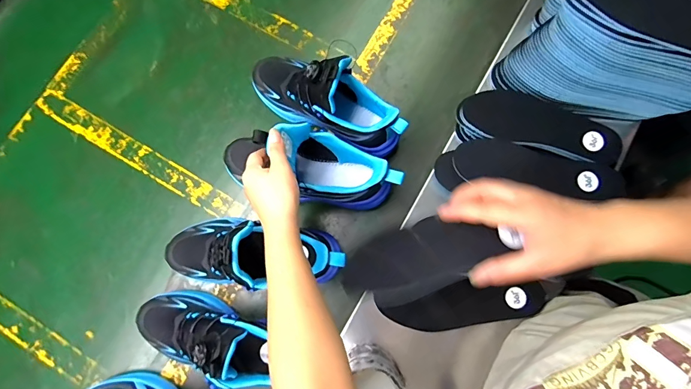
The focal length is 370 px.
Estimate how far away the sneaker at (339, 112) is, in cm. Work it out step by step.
Edge pixels: (255, 63), (409, 125)
Actual size across the line of sight ~ 23.4 cm
Size in the image = sqrt((409 - 255)**2 + (125 - 63)**2) = 166 px
Distance from the camera = focal length * actual size / size in the image = 370 * 23.4 / 166 = 52.2 cm
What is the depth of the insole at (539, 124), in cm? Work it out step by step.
Edge pixels: (456, 112), (621, 140)
Actual size across the line of sight ~ 23.6 cm
Size in the image = sqrt((621 - 456)**2 + (140 - 112)**2) = 167 px
Distance from the camera = focal length * actual size / size in the image = 370 * 23.6 / 167 = 52.3 cm
